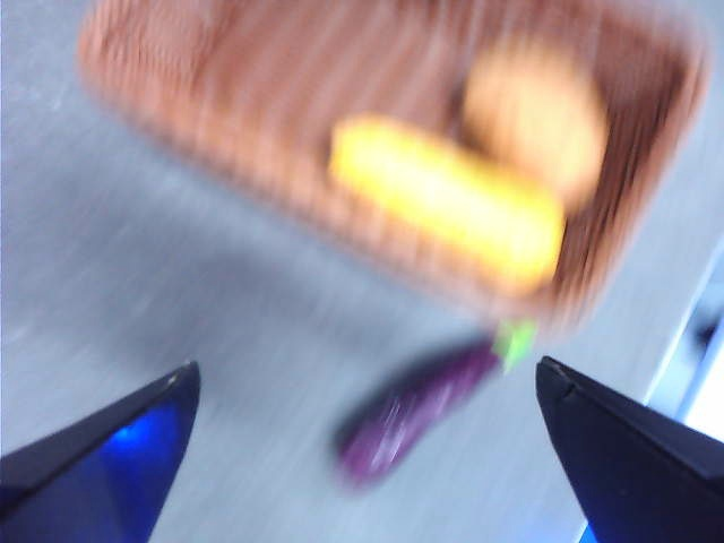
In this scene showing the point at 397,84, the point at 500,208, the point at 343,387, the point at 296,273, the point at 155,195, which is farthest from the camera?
the point at 155,195

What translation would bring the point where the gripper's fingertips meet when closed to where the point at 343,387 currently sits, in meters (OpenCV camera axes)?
(-0.020, 0.059, 0.250)

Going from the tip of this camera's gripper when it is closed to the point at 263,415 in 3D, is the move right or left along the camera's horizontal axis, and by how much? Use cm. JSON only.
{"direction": "left", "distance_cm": 7.9}

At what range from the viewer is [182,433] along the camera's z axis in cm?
10.2

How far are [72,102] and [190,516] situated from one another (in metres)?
0.381

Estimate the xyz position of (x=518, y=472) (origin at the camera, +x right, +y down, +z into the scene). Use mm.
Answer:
(103, 139, 359)

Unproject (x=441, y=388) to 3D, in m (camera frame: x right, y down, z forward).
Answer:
(0.048, 0.078, 0.345)

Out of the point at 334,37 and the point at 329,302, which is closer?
the point at 334,37

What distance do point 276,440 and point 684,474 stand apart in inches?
13.15

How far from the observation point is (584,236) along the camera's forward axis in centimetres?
32.2

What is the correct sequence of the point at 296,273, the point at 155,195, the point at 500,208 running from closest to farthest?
1. the point at 500,208
2. the point at 296,273
3. the point at 155,195

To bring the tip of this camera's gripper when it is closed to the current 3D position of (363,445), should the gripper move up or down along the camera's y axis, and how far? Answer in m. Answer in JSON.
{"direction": "down", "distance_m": 0.085}

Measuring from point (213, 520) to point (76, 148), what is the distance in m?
0.338

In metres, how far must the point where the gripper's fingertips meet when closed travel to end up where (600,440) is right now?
0.059

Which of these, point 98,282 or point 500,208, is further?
point 98,282

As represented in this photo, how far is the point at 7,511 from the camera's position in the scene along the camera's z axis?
0.060 meters

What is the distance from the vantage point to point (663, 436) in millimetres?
84

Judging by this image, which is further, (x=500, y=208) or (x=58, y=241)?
(x=58, y=241)

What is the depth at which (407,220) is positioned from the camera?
1.022 ft

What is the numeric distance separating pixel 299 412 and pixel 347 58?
0.256 meters

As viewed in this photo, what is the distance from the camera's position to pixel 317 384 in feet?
1.259

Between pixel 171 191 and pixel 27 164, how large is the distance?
0.137 m

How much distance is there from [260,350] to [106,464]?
315 millimetres

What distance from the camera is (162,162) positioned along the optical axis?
0.451 m

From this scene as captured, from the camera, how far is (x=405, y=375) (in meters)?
0.385

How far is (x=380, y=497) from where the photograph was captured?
0.357 meters

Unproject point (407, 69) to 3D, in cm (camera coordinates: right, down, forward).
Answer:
(2.6, -14.1, 35.8)
